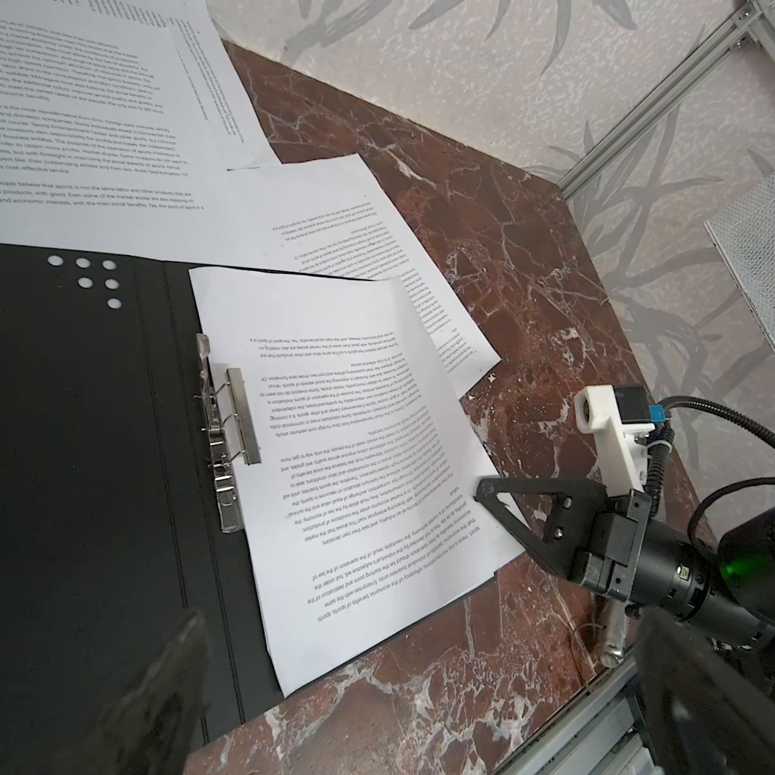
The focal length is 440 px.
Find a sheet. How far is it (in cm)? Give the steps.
Position in the image: (374, 539)
Opposite edges: (327, 278), (400, 629)
Apparent size = sqrt((400 - 327)^2 + (629 - 278)^2) = 359 px
Real size: about 29.7 cm
Depth = focal length * real size / apparent size = 440 * 29.7 / 359 = 36.4 cm
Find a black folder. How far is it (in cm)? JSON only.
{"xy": [17, 542], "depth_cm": 23.0}
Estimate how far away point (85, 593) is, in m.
0.24
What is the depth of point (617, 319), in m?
0.80
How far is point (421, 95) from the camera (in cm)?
65.0
